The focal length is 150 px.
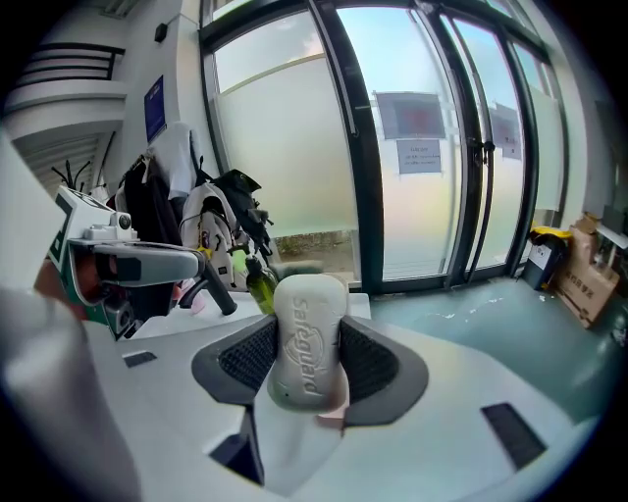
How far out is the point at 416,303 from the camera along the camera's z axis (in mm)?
1026

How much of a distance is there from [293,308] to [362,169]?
899 millimetres

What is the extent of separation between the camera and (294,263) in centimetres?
143.4

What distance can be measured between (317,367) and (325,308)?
1.62 inches

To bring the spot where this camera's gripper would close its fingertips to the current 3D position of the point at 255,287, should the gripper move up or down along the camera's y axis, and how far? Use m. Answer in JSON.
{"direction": "down", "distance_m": 0.026}

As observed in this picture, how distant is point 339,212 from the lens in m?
1.001

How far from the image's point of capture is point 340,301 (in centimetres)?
9.6

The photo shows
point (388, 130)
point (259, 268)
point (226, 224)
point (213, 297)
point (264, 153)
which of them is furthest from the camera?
point (264, 153)

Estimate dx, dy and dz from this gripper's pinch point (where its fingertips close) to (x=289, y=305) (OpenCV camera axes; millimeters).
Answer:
(-7, -15, -16)

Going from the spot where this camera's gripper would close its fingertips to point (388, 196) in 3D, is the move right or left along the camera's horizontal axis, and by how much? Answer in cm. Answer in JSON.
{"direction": "right", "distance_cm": 49.5}

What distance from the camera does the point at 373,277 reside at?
1127 mm

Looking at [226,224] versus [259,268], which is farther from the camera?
[226,224]

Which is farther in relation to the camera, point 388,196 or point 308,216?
point 308,216

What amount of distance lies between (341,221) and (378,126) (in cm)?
64.7

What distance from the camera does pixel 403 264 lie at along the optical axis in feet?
3.523

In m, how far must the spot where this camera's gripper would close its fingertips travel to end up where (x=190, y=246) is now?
0.667

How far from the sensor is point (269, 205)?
1069mm

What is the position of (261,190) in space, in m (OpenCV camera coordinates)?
(-0.375, -0.415, 1.025)

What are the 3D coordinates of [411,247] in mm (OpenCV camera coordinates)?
(752, 7, 997)

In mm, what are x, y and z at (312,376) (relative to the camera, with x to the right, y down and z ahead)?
(0, 88, 81)

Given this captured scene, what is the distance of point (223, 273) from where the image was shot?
0.542m

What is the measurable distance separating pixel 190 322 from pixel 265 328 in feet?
1.441

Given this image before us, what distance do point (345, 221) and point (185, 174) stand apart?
38.63 inches

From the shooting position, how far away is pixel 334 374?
82 mm

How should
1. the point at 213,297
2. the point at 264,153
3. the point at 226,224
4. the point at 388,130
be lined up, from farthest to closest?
the point at 264,153
the point at 388,130
the point at 226,224
the point at 213,297

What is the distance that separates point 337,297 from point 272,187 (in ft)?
3.483

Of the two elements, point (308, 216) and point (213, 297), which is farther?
point (308, 216)
